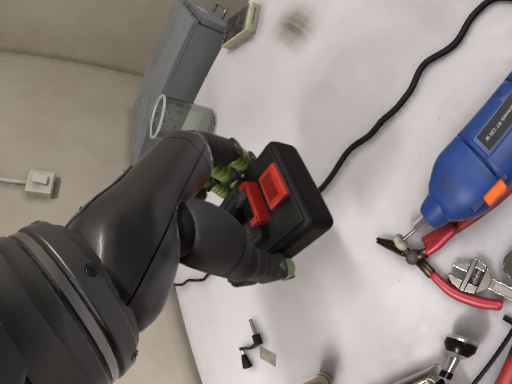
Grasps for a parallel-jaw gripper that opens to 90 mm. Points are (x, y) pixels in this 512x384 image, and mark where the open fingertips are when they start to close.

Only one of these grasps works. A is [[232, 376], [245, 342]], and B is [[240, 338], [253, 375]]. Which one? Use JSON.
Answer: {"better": "B", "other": "slips"}

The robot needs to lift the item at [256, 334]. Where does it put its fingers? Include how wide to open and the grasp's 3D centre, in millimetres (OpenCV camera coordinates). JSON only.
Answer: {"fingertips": [[247, 314], [255, 371]], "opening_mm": 89, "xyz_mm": [-6, 215, 332]}

